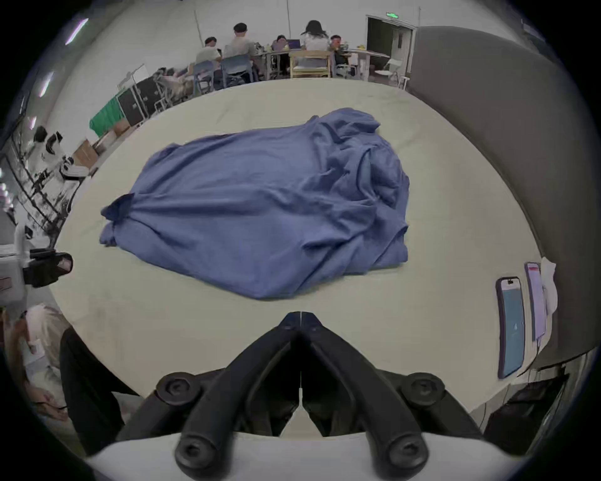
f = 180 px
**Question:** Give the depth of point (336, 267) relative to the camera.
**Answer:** ~197 millimeters

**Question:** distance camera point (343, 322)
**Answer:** ~168 millimeters

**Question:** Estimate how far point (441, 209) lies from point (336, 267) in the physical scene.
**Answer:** ~213 millimeters

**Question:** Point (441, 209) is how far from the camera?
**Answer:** ~234 millimeters

